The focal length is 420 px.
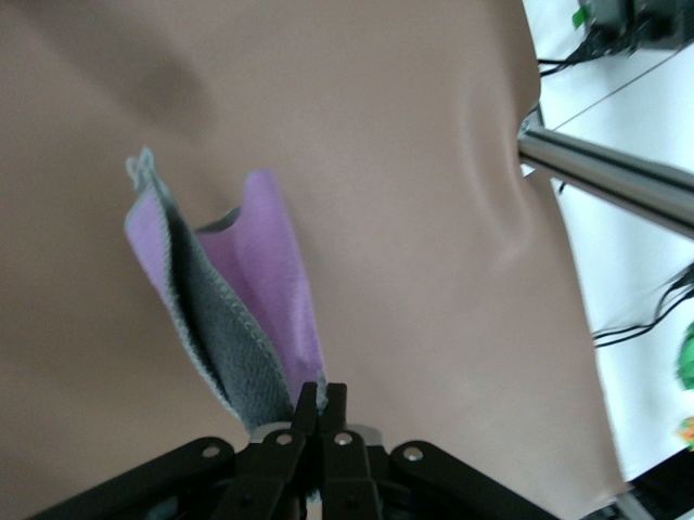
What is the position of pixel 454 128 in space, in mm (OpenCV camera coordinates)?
(131, -171, 525)

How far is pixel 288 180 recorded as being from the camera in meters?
0.498

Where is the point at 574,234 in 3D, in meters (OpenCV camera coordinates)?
(0.365, -0.049, 0.682)

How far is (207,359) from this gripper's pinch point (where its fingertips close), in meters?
0.056

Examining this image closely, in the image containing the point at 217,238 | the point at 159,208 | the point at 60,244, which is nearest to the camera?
the point at 159,208

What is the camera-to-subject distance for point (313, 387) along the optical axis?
155mm

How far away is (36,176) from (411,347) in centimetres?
54.6

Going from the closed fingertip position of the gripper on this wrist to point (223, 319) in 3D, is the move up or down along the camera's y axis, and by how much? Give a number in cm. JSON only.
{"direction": "up", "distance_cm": 4.0}

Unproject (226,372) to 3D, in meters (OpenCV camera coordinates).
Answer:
(-0.051, 0.045, 0.174)

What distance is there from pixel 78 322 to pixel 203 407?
0.218m

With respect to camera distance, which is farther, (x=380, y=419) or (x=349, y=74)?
(x=380, y=419)

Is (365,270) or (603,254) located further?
(603,254)

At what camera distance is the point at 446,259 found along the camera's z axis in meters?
0.622

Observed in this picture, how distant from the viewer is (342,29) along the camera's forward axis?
1.434 feet

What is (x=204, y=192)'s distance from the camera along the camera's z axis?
1.561ft

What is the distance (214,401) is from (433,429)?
43.1 centimetres

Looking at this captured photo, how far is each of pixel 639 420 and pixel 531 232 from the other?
78.3cm

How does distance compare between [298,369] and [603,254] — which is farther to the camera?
[603,254]

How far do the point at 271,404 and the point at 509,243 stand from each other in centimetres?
55.4

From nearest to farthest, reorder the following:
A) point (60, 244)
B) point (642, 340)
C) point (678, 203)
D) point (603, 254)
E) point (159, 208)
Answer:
point (159, 208)
point (678, 203)
point (60, 244)
point (603, 254)
point (642, 340)

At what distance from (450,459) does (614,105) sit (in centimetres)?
65.5

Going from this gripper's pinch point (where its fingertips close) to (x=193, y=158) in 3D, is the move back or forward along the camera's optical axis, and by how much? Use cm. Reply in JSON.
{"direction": "forward", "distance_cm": 29.1}

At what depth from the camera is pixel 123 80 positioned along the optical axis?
1.321 ft

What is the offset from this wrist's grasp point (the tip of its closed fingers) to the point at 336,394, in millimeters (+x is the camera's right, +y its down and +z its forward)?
(5, -16, -14)

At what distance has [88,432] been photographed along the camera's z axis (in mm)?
586

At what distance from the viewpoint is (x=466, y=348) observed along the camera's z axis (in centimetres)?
73.3

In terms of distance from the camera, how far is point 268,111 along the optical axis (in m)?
0.454
